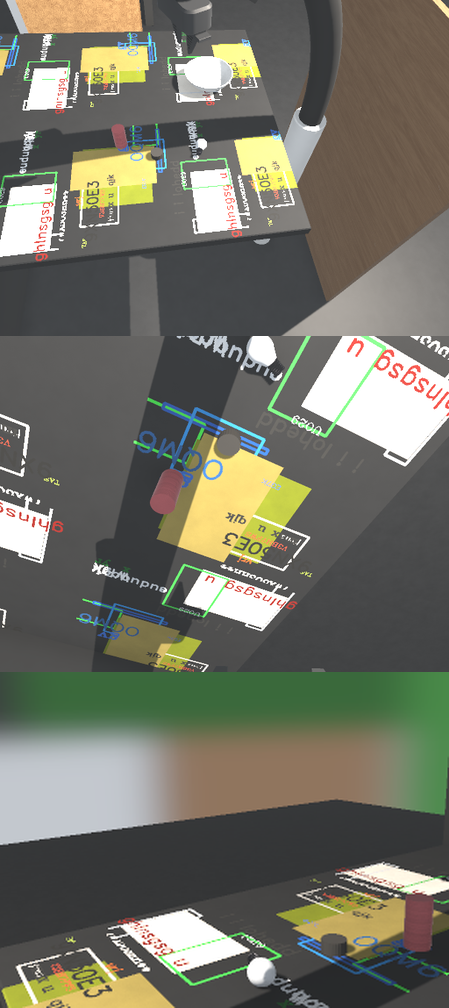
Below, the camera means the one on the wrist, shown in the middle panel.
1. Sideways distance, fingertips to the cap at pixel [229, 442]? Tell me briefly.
Something like 34 mm to the left.
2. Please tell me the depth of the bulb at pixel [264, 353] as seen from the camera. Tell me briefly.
Maybe 326 mm.
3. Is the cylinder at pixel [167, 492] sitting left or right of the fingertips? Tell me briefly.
I'd say left.
